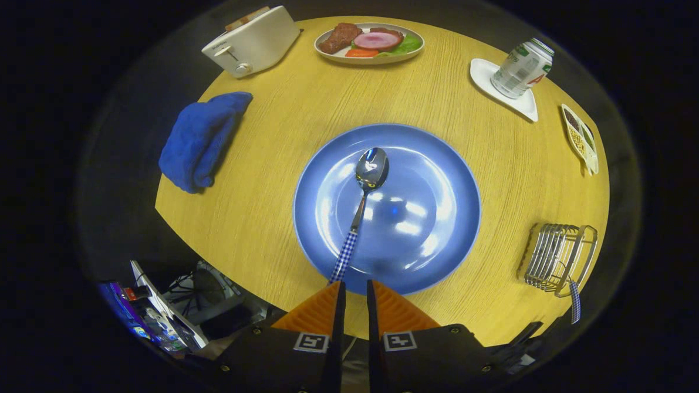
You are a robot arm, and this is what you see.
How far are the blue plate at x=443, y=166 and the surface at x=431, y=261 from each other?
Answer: 125 mm
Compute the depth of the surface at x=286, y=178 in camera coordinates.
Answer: Close to 243 mm.
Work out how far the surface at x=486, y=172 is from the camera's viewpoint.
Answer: 201 mm.
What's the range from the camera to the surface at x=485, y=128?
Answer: Looks like 207 mm.
